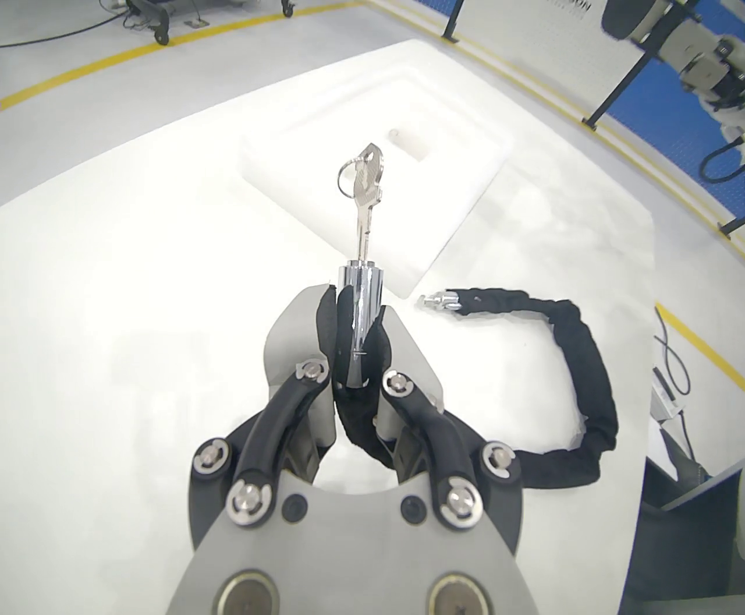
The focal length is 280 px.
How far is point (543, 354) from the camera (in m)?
0.276
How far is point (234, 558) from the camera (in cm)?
4.9
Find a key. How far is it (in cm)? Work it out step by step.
Location: (368, 165)
Edges: (364, 262), (369, 144)
Size in the image = sqrt((369 - 364)^2 + (262 - 144)^2) = 118 px
Real size: about 4.6 cm
Depth = focal length * real size / size in the image = 280 * 4.6 / 118 = 10.9 cm
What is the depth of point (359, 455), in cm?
18.9
